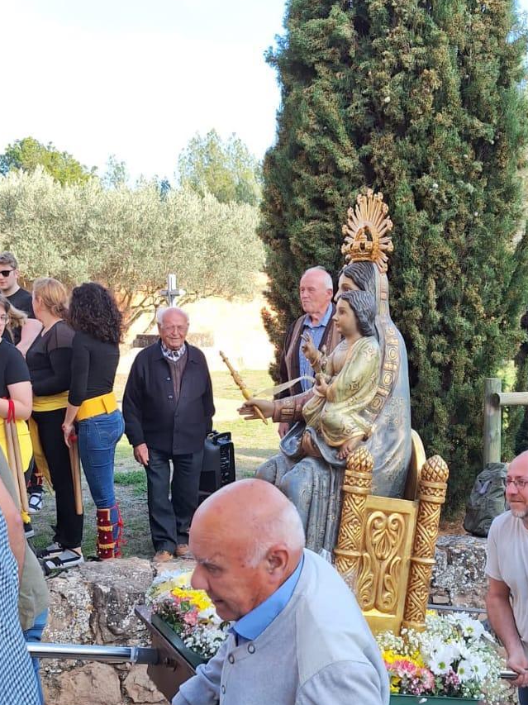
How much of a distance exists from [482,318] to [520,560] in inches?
135

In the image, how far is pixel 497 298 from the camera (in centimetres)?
688

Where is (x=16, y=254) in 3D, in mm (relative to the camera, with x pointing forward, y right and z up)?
(30126, -7938, 3135)

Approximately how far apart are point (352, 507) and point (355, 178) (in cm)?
340

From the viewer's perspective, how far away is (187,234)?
30256 millimetres

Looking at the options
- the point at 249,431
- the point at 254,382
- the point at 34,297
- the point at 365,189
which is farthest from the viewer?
the point at 254,382

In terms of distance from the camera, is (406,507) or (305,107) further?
(305,107)

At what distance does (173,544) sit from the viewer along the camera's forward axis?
6.13m

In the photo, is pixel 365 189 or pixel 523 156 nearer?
pixel 365 189

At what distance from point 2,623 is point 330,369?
246cm

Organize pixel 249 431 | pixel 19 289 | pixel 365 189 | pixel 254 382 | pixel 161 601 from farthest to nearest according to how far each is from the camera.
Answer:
pixel 254 382 > pixel 249 431 > pixel 19 289 > pixel 365 189 > pixel 161 601

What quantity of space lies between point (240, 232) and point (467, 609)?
89.5 feet

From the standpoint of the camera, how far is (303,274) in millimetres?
6279

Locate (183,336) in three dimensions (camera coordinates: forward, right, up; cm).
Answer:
(628, -54, 10)

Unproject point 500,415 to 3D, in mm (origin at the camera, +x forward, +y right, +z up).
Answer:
(6834, 1767, -471)

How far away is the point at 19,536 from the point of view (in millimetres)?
3163

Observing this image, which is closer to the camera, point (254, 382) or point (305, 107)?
point (305, 107)

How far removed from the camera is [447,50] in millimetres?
6649

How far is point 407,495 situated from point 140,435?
2.41 meters

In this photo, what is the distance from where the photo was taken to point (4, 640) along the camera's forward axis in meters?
2.01

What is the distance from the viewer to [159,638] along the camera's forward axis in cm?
366

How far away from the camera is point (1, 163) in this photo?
64.9 meters

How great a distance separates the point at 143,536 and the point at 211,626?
11.3ft
